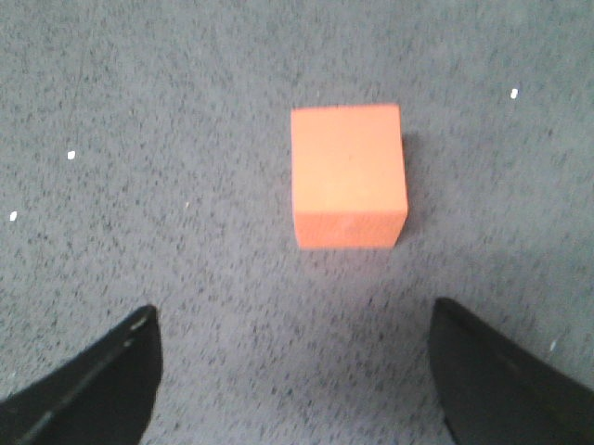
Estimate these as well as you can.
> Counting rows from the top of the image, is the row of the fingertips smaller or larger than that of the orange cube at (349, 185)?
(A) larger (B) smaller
A
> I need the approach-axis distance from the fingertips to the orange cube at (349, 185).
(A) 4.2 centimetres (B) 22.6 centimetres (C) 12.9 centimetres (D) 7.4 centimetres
C
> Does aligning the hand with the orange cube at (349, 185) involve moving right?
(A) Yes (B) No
A
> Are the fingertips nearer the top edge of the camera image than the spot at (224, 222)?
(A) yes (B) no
B
